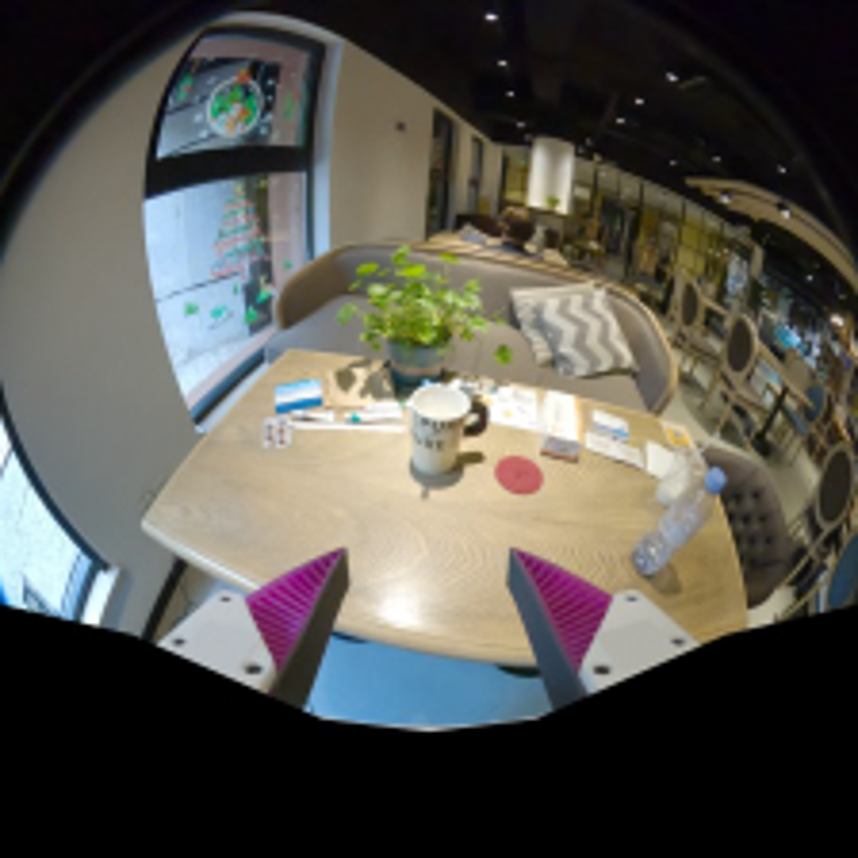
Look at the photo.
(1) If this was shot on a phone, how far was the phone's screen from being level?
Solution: 49°
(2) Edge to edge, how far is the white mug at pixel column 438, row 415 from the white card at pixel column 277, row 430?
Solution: 9.4 in
